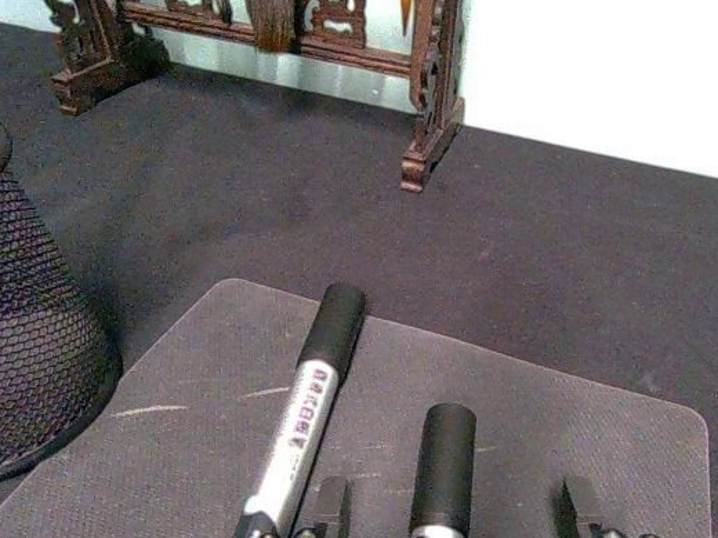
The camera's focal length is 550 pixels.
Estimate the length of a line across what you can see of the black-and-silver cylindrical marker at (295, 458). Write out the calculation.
True span ≈ 1.5 cm
Endpoints: (270, 449), (312, 464)
Span in pixels = sqrt((312 - 270)^2 + (464 - 449)^2) = 45 px
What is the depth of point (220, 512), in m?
0.182
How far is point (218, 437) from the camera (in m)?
0.203
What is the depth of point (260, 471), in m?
0.181
